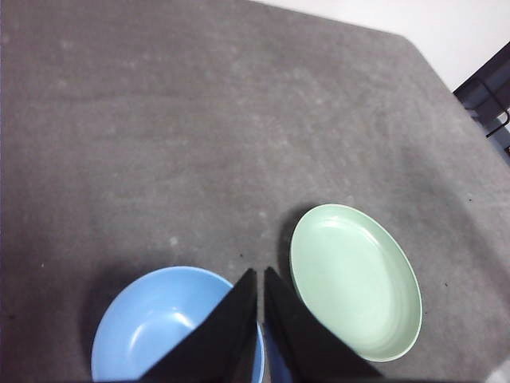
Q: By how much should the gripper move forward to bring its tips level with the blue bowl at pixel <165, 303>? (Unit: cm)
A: 17.2 centimeters
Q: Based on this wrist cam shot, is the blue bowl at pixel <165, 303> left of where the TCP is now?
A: yes
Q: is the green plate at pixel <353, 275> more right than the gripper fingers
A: yes
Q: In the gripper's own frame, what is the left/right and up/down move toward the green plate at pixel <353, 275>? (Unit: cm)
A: right: 11.9 centimeters, down: 19.6 centimeters
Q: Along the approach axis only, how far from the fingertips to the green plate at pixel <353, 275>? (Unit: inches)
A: 11.8 inches
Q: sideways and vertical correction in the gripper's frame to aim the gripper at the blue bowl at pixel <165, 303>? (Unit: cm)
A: left: 8.9 centimeters, down: 14.3 centimeters
